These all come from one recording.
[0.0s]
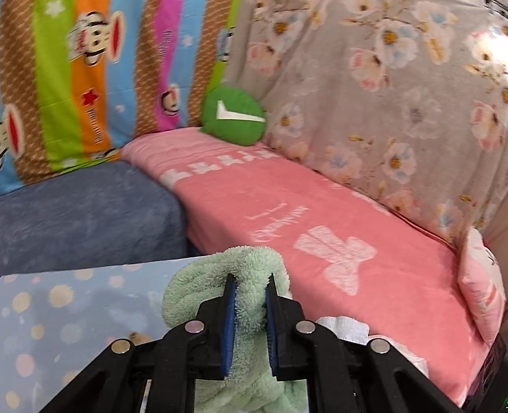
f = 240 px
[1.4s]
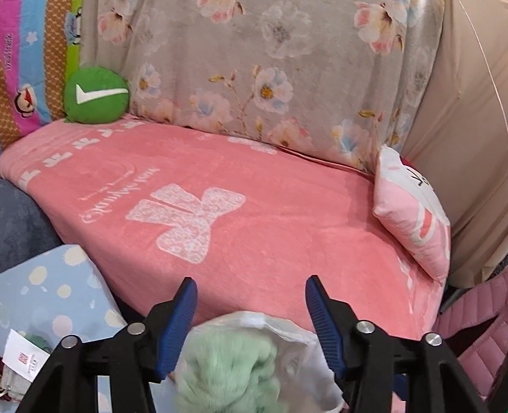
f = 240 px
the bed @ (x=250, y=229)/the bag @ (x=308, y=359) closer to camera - the bag
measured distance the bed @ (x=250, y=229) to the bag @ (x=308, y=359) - 0.312 m
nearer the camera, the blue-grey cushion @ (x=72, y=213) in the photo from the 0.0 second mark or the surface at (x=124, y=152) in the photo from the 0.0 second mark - the blue-grey cushion @ (x=72, y=213) in the photo from the 0.0 second mark
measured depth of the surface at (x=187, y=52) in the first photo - 0.889 m
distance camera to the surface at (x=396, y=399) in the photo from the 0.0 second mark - 0.038 m
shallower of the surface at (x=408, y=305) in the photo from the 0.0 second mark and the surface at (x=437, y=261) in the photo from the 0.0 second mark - the surface at (x=408, y=305) in the photo from the 0.0 second mark
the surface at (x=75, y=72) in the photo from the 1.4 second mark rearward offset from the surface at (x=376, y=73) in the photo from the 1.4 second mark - 0.153 m
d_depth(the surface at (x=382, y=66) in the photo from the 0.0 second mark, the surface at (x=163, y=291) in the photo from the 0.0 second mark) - 0.334 m
